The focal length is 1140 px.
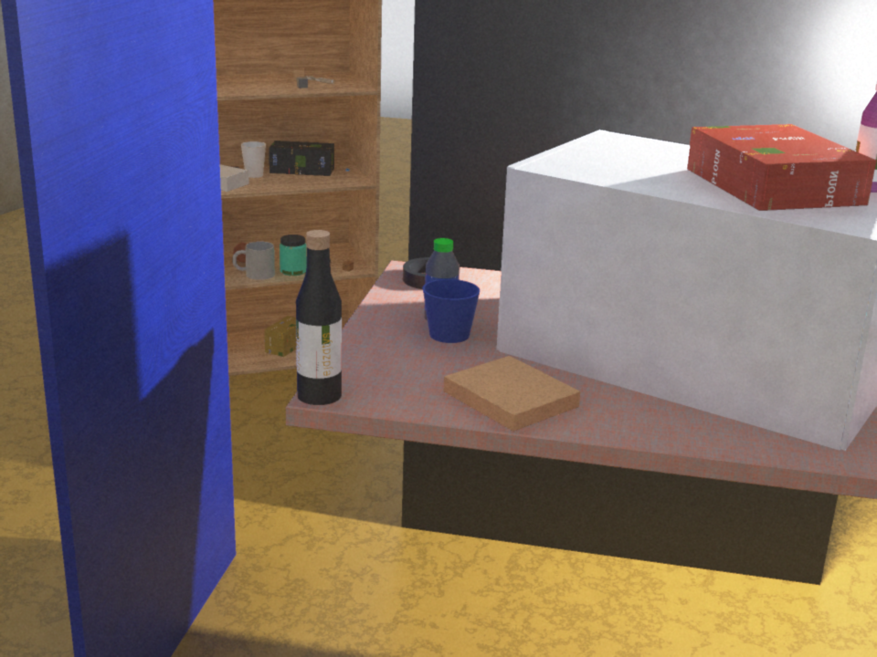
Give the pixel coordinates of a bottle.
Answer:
[319, 327]

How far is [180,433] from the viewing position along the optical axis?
2.024m

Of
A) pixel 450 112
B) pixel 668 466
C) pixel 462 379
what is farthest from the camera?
pixel 450 112

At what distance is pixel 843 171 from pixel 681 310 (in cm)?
27.0

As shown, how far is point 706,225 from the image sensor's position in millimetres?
1463

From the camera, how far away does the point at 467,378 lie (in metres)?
1.561

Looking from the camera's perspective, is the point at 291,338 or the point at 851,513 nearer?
the point at 851,513

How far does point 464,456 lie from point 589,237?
955mm

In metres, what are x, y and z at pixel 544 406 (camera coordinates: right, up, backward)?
(0.140, -0.103, -1.499)

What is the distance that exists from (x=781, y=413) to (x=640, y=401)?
18.7cm

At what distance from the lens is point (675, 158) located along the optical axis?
1682 millimetres

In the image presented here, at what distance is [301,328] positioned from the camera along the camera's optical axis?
1490 mm

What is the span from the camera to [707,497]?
7.689 ft

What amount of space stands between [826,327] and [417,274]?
0.736 meters

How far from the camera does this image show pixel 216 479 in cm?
223.5

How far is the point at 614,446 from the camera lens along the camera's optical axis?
1.448 m

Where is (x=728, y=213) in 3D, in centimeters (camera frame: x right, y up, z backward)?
(36.6, 14.5, -144.2)

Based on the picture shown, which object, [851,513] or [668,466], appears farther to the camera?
[851,513]
